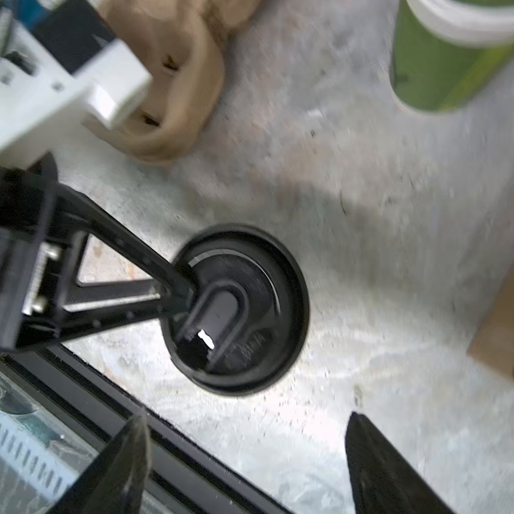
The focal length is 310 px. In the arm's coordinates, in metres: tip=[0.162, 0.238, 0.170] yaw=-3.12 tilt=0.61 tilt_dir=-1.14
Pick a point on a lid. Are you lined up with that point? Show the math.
Lid: pixel (269, 357)
Spot straight below the gripper: (277, 373)
Error right in the image ≈ -0.003 m
Error up in the image ≈ 0.008 m
Image right, in the arm's axes = (cos(yaw), sin(yaw)) = (cos(-3.12), sin(-3.12)) = (-1.000, -0.022)
Image up, in the arm's axes = (-sin(yaw), cos(yaw)) = (0.022, -1.000)
Move = error right × image right + error up × image up = -0.003 × (-1.000, -0.022) + 0.008 × (0.022, -1.000) = (0.003, -0.008) m
Goal = tip + move = (0.162, 0.238) + (0.003, -0.008) = (0.165, 0.230) m
Distance to move = √(0.003² + (-0.008)²) = 0.009 m
Lined up (within 0.02 m)? 0.009 < 0.02, so yes
